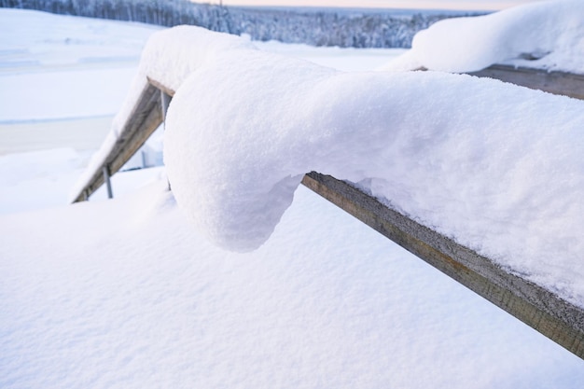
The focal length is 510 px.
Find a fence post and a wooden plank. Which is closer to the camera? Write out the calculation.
Fence post: at (164, 109), depth ~ 374.9 cm
Wooden plank: at (129, 138), depth ~ 442.6 cm
Compare the depths: 374.9 < 442.6
Closer to the camera: fence post
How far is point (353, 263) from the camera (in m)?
3.25
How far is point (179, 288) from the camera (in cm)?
308.1
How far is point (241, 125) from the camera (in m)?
1.93
